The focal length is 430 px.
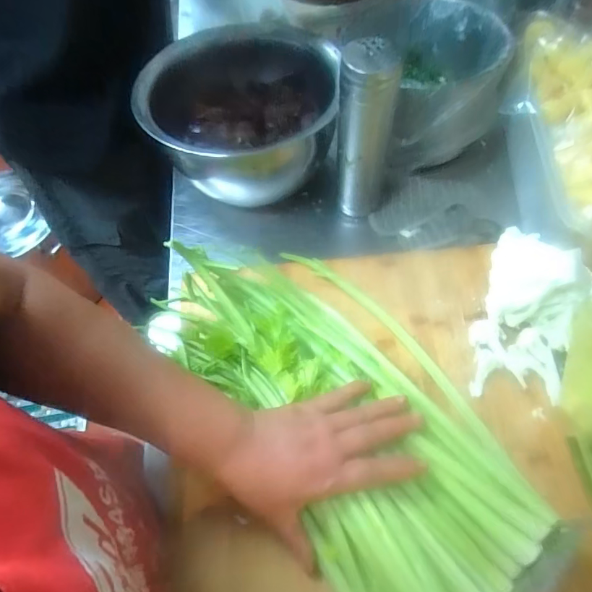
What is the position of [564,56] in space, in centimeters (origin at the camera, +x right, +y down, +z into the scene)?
(32.9, -29.3, 52.9)

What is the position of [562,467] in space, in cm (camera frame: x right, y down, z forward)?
(24.3, 15.6, 38.3)

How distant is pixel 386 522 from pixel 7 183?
1.424 meters

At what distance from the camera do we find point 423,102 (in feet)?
1.786

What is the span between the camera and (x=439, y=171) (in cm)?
66.4

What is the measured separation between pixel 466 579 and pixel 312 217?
18.07 inches

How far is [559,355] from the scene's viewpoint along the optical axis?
1.460ft

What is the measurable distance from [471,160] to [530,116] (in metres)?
0.136

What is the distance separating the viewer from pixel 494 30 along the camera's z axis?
57.9 cm

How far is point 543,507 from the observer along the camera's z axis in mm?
343

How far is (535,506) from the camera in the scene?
1.127 feet

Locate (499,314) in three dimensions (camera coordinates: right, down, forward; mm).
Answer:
(212, 19, 441)

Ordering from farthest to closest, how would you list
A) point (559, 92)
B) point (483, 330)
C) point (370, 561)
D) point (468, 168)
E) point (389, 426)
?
1. point (468, 168)
2. point (559, 92)
3. point (483, 330)
4. point (389, 426)
5. point (370, 561)

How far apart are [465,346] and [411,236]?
170 mm

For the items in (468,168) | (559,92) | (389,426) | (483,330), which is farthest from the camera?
(468,168)

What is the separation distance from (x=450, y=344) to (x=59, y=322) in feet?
1.197

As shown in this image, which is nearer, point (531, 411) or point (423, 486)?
point (423, 486)

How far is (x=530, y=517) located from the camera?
0.337 m

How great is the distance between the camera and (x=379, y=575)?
1.072 feet

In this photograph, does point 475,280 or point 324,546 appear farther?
point 475,280

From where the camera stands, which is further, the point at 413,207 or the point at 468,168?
the point at 468,168

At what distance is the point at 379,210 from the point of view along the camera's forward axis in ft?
1.940

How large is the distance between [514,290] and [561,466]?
0.170 metres
